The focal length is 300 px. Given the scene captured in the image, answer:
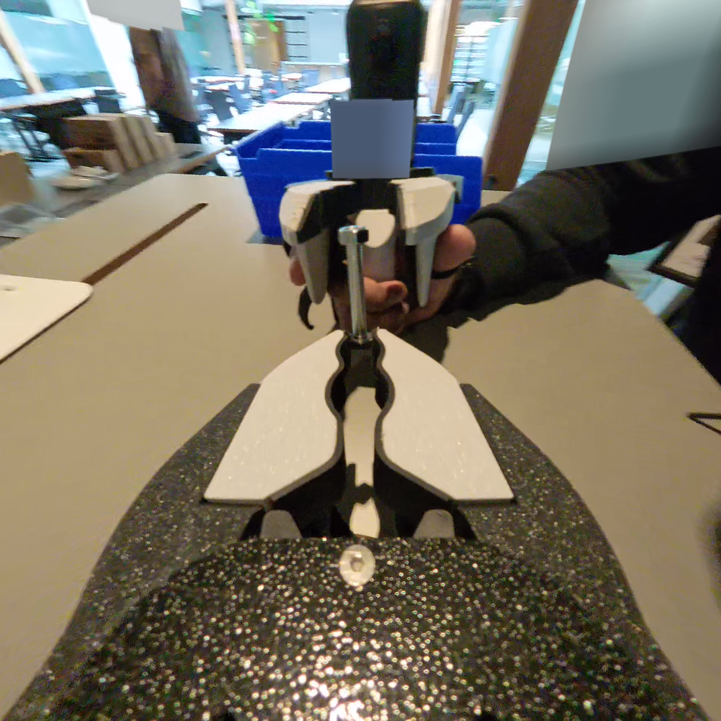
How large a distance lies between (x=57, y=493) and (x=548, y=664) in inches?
9.38

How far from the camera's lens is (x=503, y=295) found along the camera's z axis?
0.31m

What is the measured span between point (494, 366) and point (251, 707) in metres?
0.25

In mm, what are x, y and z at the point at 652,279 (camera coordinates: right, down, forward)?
(1434, -396, 1488)

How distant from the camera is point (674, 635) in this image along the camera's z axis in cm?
13.3

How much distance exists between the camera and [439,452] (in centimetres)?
7.5

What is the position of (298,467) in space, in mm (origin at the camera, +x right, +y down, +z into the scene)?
(-14, 25, 70)

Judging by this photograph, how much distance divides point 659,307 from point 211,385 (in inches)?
43.63

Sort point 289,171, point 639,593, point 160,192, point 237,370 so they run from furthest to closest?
point 160,192 → point 289,171 → point 237,370 → point 639,593

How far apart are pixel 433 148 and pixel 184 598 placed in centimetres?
57.5

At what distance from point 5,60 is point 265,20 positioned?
153.92 inches

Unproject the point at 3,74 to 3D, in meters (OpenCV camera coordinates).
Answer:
(-5.324, -4.271, 4.512)

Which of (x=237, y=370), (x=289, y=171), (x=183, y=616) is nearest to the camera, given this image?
(x=183, y=616)

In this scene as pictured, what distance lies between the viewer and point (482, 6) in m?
4.33

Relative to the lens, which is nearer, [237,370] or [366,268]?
[366,268]

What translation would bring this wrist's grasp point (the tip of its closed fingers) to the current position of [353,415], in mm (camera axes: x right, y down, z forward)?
(-5, 48, 67)

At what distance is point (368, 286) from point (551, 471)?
0.14 m

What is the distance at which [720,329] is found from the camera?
0.25m

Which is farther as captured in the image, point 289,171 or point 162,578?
point 289,171

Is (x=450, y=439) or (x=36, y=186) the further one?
(x=36, y=186)

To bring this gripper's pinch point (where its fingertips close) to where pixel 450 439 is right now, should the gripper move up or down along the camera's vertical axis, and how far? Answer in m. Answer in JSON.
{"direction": "down", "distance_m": 0.030}

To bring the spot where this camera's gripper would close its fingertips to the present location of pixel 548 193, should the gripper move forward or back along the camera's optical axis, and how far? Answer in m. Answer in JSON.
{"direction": "forward", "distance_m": 0.161}

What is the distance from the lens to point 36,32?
446.2 centimetres

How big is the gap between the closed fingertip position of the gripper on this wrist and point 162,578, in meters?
0.11

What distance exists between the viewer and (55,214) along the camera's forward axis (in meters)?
1.51

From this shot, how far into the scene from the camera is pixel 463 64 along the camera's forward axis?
460.8 centimetres

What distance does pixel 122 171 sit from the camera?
2.06 m
